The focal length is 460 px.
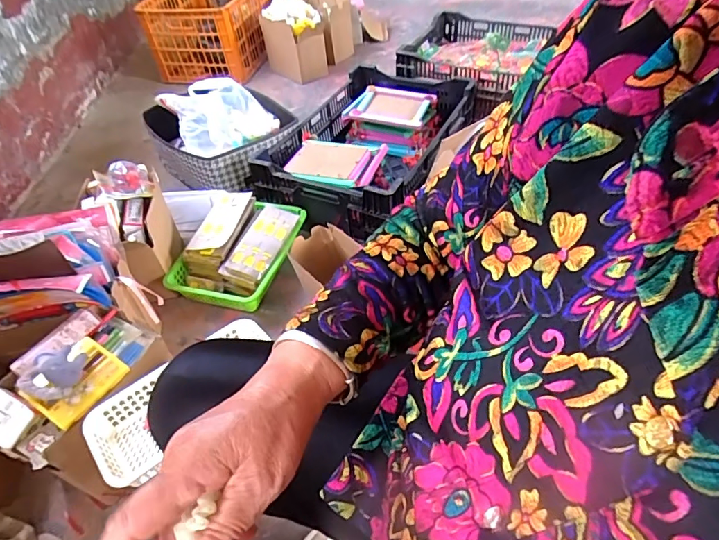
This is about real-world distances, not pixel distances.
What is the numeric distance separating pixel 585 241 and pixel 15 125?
6.169 ft

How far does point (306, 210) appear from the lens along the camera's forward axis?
1.189 m

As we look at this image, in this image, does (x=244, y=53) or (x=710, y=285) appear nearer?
(x=710, y=285)

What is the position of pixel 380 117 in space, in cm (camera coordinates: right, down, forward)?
(6.4, -47.1, 142.2)

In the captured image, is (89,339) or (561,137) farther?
(89,339)

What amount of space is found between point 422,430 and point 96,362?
601 mm

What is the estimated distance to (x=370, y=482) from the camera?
399 millimetres

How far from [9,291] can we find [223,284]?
1.444ft

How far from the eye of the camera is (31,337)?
0.821 meters

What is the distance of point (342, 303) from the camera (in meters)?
0.313

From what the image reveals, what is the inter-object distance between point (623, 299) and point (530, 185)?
0.068m

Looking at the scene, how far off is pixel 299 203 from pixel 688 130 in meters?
1.102

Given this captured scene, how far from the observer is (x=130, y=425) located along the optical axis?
26.40 inches

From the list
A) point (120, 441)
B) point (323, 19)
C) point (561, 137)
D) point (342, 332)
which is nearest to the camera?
point (561, 137)

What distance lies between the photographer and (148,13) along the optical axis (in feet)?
6.586

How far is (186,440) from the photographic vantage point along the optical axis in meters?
0.238

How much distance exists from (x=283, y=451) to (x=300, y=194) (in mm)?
968

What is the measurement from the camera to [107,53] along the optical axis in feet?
7.375

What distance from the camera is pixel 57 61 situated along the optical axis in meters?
1.843

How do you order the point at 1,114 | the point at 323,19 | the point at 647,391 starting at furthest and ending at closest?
the point at 323,19 → the point at 1,114 → the point at 647,391

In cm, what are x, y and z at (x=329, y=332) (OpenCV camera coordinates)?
(-1.9, 4.0, 29.5)

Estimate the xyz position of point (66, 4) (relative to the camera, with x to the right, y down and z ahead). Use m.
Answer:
(-1.278, -1.159, 2.008)

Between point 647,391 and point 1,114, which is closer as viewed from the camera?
point 647,391
